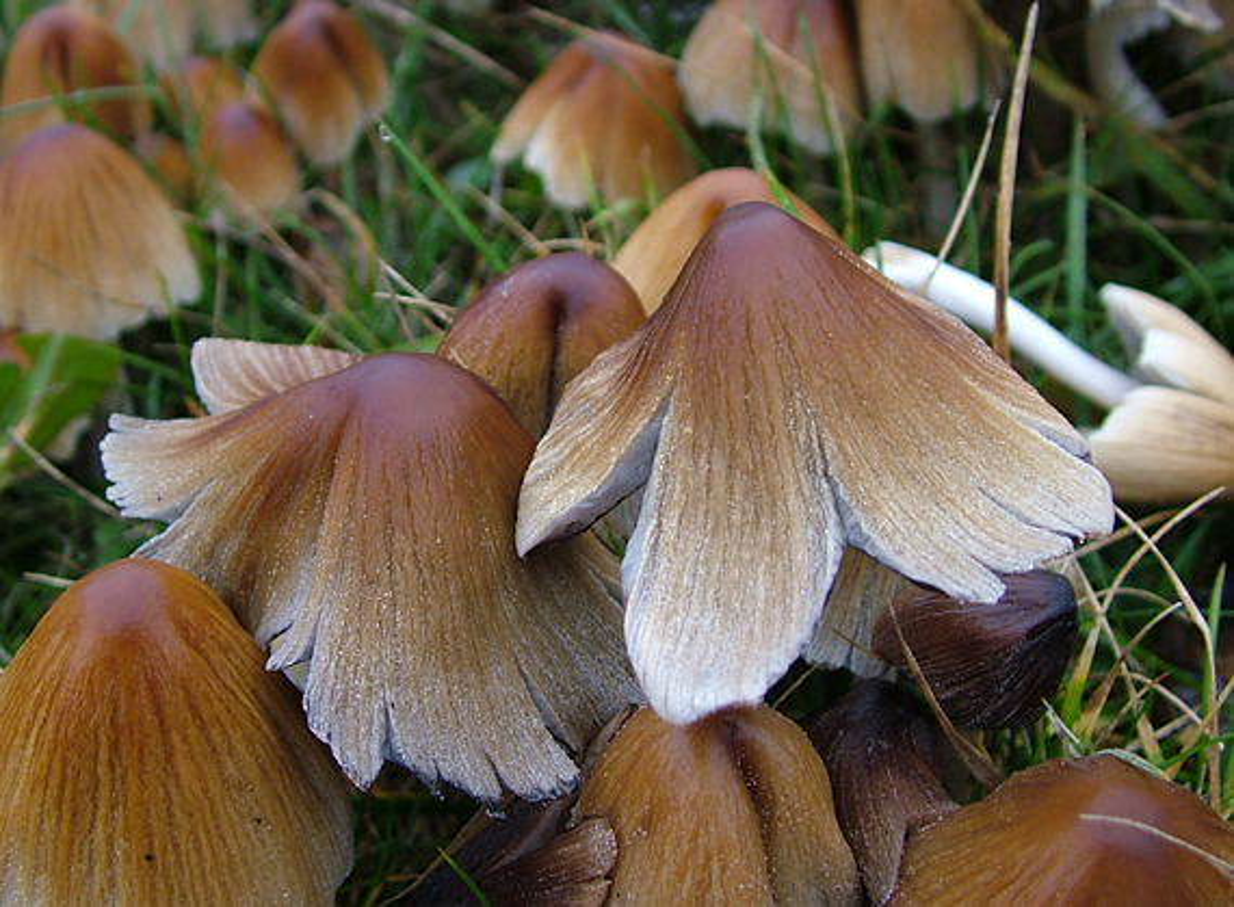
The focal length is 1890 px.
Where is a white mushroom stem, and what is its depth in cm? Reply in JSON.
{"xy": [1018, 321], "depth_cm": 16.5}
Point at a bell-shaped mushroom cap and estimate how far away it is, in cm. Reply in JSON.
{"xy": [799, 457], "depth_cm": 11.2}
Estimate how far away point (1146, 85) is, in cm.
21.0
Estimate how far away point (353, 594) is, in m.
0.12
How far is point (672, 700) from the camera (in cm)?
10.6
